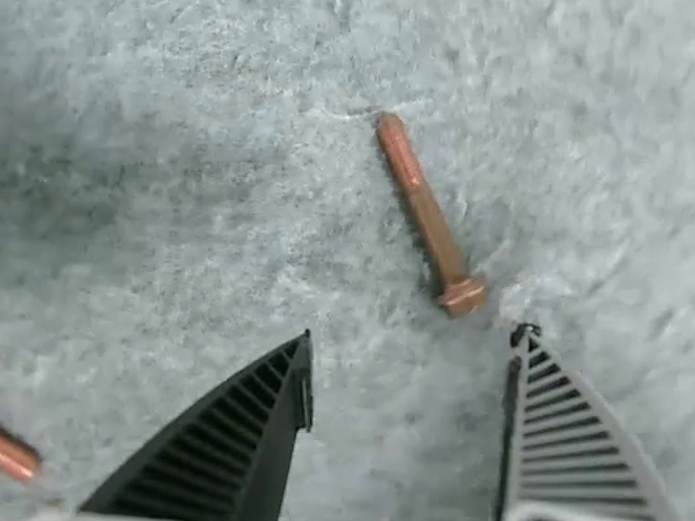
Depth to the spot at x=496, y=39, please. 225 millimeters.
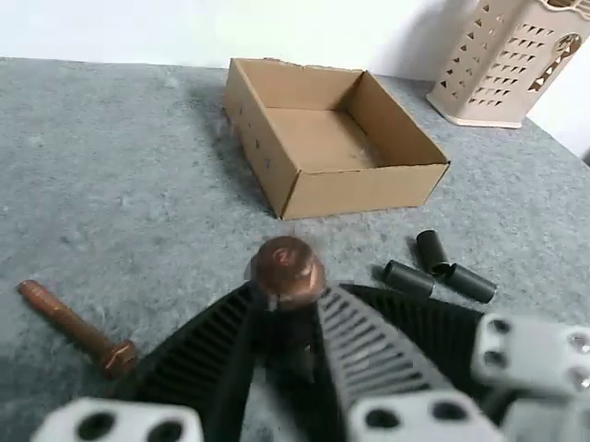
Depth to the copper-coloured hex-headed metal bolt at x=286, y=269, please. 103 millimeters.
